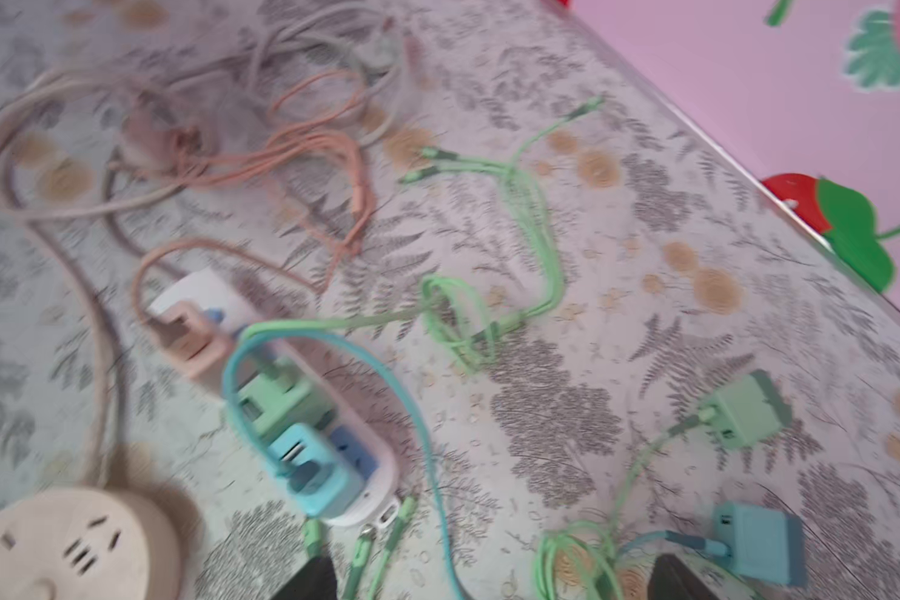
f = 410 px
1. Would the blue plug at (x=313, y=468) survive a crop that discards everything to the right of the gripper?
yes
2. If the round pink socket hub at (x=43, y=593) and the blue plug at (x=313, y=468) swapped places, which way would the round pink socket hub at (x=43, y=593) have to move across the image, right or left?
right
